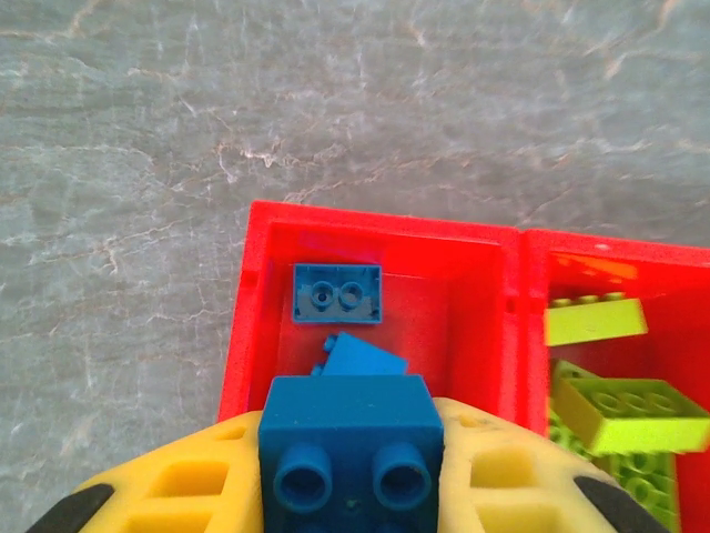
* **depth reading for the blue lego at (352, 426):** 0.070 m
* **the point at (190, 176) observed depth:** 0.270 m
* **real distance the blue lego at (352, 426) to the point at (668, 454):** 0.236 m
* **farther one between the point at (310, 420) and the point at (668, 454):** the point at (668, 454)
